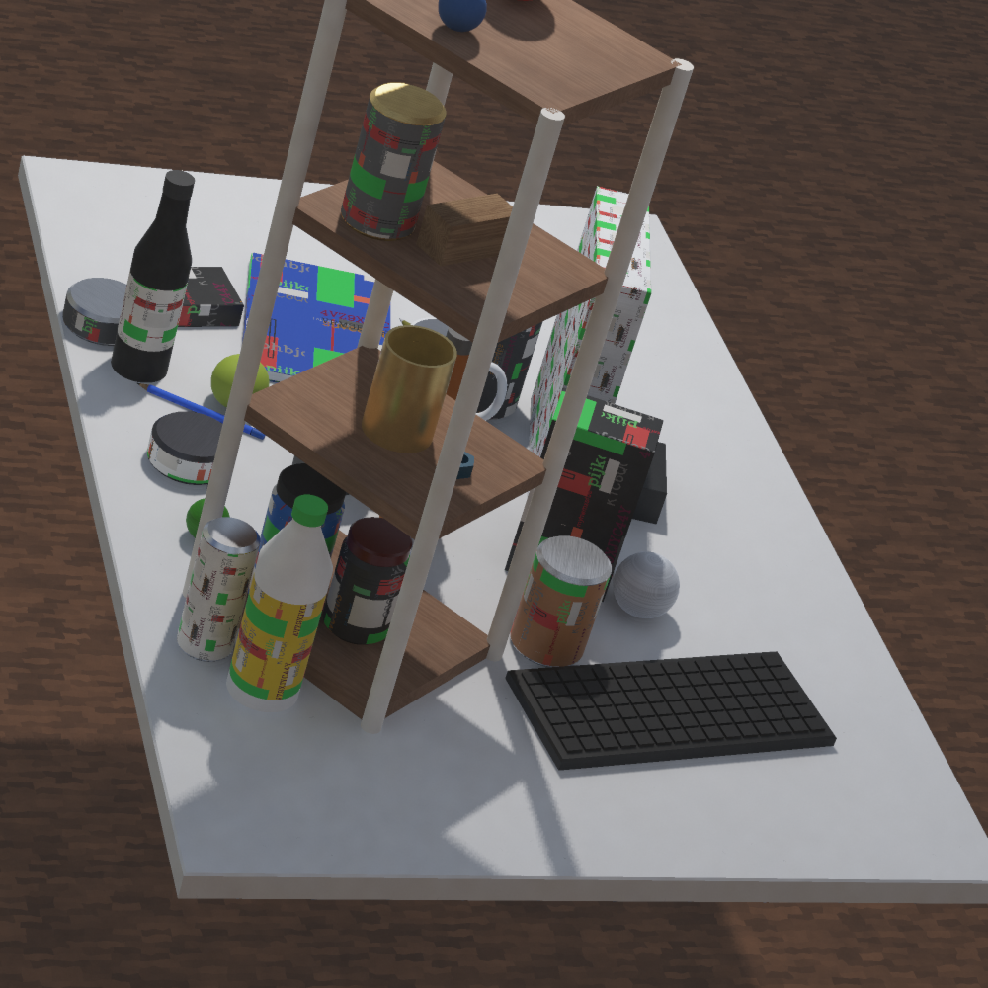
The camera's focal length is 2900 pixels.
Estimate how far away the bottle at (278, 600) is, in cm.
262.2
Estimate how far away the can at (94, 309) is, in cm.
305.5
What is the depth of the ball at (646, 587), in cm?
285.6
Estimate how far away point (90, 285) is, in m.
3.07
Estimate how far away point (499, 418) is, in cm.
312.2
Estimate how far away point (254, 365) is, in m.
2.59
